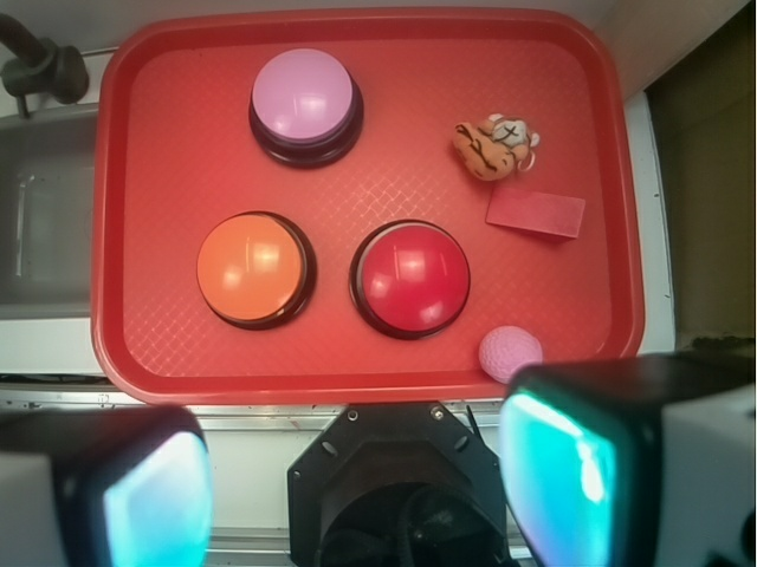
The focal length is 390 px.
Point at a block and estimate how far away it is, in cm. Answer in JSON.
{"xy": [535, 213], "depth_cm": 30.2}
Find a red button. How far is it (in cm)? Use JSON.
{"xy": [411, 278], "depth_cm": 27.0}
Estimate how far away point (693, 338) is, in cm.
29.7
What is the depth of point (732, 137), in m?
0.261
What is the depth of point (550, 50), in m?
0.321
